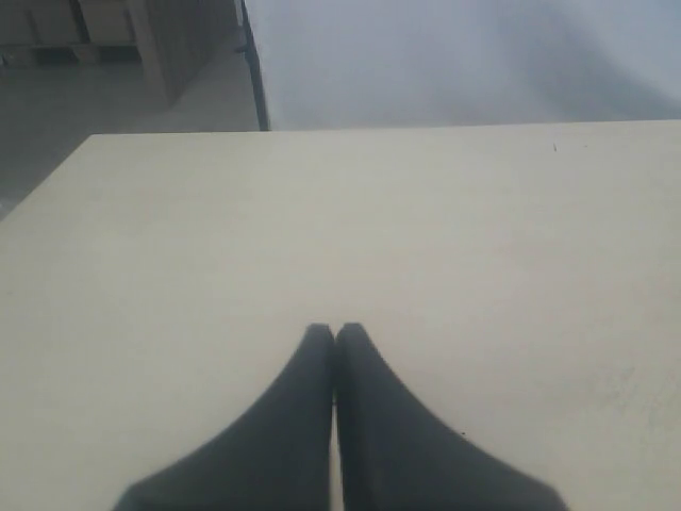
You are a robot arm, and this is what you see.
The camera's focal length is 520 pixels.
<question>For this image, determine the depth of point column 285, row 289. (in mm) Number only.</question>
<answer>410</answer>
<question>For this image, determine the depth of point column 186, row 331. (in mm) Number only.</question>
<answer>378</answer>
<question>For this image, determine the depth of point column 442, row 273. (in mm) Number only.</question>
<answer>416</answer>
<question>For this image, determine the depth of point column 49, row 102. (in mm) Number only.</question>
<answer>2635</answer>
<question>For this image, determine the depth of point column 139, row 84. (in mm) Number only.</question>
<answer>2762</answer>
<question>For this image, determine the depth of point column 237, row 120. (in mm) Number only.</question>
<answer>2322</answer>
